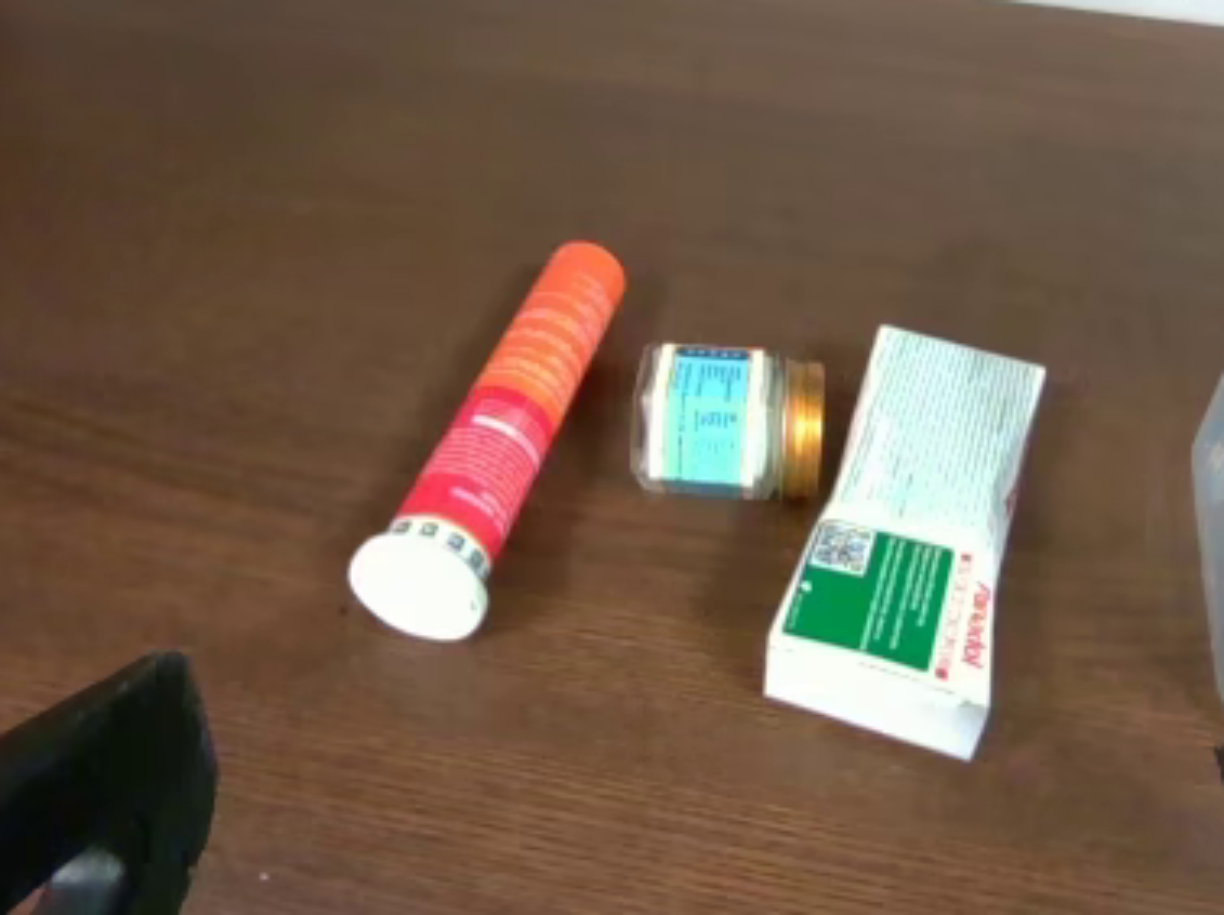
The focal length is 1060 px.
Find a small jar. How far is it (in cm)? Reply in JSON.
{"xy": [722, 397], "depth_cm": 28.4}
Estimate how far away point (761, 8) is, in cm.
56.2
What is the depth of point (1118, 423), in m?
0.34
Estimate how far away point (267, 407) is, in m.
0.33
